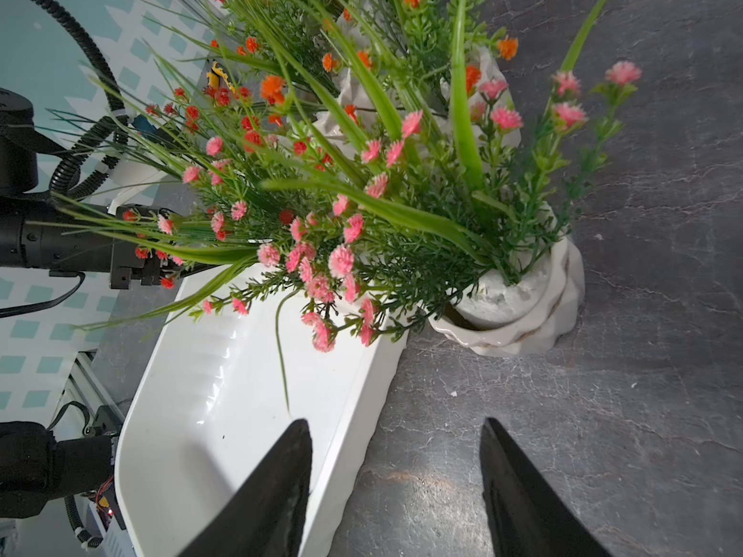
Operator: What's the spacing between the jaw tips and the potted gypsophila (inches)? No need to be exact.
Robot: The gap between the jaw tips and the potted gypsophila is about 3 inches.
